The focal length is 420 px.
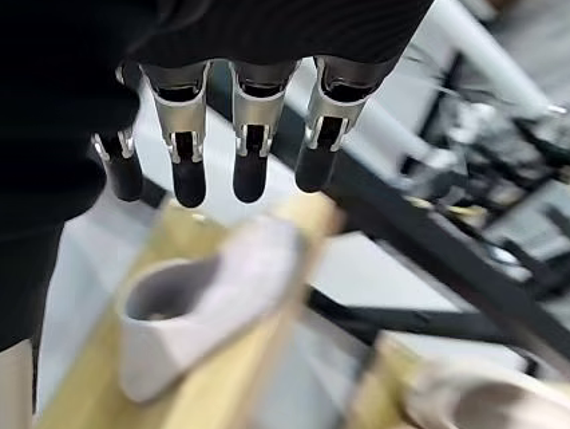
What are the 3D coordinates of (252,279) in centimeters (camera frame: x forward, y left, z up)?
(29.5, 2.3, -4.6)

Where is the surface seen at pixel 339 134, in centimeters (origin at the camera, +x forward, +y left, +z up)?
(15.2, -1.8, 2.6)

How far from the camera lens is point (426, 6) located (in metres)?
0.082

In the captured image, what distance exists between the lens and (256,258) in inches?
11.84

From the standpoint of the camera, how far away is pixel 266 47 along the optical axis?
8.3 cm

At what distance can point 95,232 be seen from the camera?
0.530 m

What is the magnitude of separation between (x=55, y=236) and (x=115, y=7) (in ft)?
0.107

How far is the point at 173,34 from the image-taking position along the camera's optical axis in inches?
2.94

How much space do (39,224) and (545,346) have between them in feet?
1.036

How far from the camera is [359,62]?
9.6 centimetres

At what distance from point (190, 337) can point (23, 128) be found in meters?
0.294

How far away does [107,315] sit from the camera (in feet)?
1.605

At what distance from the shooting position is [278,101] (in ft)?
0.469

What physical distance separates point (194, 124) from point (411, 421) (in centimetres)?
53.9

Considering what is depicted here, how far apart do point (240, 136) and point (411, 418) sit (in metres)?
0.519

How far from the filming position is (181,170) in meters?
0.166

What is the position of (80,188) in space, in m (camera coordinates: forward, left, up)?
(0.058, 0.029, 0.004)
